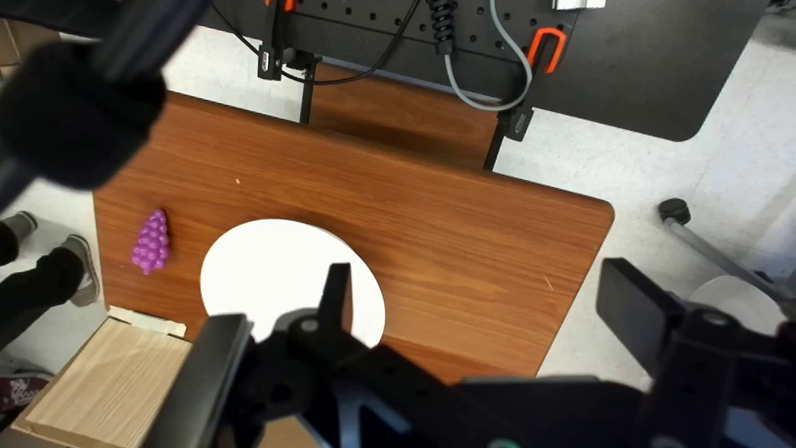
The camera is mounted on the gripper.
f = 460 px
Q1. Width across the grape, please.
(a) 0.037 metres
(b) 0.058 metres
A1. a

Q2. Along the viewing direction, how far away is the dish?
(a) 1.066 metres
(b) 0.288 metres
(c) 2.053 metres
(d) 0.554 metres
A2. d

